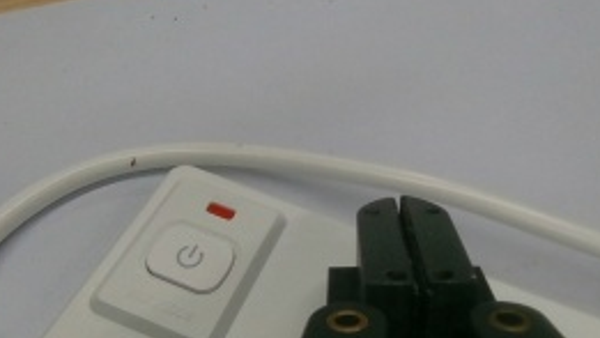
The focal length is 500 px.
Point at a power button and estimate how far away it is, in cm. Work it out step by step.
Location: (189, 256)
Edge pixels: (155, 243), (227, 272)
Size in pixels = √((227 - 155)² + (272 - 243)²) = 78 px
True size ≈ 1.8 cm
Depth = focal length · true size / size in pixels = 500 · 1.8 / 78 = 11.5 cm
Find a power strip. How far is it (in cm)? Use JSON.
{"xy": [187, 313], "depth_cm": 10.3}
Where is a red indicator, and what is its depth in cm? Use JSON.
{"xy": [217, 208], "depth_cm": 11.8}
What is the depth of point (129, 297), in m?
0.10
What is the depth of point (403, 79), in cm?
19.3
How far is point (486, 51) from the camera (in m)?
0.21
